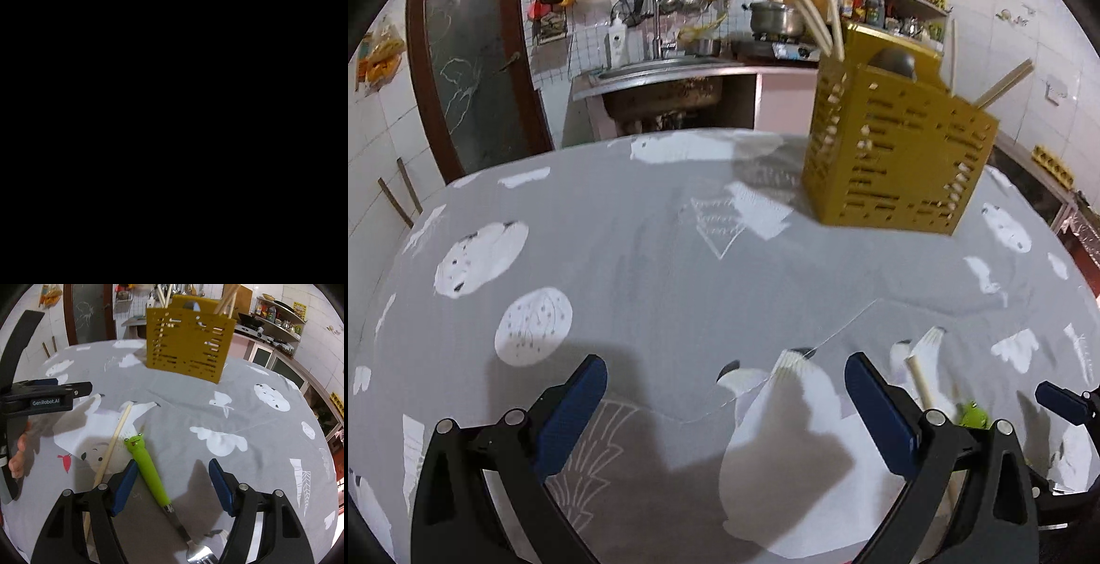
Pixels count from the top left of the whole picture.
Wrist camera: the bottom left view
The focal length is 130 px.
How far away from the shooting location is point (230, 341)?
0.170 metres

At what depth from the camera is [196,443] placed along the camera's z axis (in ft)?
0.492

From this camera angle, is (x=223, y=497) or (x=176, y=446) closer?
(x=223, y=497)

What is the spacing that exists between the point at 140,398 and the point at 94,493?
0.490ft

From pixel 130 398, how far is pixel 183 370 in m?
0.116

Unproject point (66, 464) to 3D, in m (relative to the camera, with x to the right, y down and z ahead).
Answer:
(-0.127, 0.047, 0.114)

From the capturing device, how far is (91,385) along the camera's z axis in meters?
0.146

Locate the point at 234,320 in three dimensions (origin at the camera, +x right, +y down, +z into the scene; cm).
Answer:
(9.7, -16.3, 14.1)

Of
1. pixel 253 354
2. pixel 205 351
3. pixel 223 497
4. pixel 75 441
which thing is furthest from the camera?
pixel 253 354

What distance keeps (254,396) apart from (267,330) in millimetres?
2041

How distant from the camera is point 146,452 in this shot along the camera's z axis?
12.9 centimetres

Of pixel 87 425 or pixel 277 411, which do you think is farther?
pixel 277 411

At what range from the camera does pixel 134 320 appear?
80.0 cm

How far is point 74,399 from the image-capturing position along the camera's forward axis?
18.3cm

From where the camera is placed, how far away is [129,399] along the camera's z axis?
0.613 ft

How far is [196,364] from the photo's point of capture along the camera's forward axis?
0.223 metres

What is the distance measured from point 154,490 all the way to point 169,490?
0.015 metres
